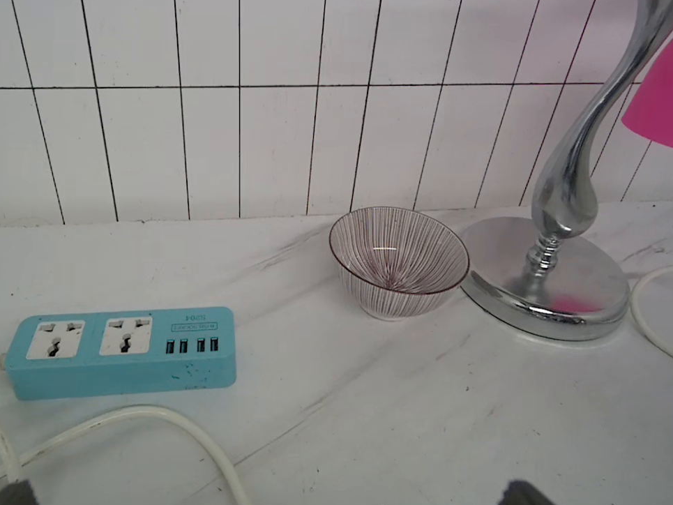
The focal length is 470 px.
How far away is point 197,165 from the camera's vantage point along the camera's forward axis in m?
0.460

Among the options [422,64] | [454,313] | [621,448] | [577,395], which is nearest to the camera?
[621,448]

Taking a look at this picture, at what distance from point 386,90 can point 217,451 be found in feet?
1.134

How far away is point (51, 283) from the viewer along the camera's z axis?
0.381 m

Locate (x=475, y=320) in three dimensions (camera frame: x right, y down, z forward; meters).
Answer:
(0.114, 0.054, 0.432)

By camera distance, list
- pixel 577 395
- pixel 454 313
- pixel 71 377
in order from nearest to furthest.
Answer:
pixel 71 377 → pixel 577 395 → pixel 454 313

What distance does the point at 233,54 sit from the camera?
1.356ft

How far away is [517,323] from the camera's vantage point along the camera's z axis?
42.7 centimetres

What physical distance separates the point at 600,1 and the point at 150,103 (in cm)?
43.3

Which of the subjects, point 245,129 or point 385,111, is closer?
point 245,129

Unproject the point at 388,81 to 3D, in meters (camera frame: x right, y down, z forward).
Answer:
(0.047, -0.156, 0.469)

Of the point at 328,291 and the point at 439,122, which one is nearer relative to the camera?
the point at 328,291

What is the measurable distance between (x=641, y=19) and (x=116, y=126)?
0.417 meters

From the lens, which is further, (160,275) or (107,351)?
(160,275)

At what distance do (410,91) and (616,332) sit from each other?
0.268 meters

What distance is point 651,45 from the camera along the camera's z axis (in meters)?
0.360

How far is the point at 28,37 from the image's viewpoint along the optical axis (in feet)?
1.168

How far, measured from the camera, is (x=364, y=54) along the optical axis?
447 mm

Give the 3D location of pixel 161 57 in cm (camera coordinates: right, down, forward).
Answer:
(-15.7, -16.4, 39.6)

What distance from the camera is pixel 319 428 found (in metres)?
0.325

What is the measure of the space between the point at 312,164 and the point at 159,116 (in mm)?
163

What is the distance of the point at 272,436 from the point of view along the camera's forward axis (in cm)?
31.3

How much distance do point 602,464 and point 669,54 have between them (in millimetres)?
300
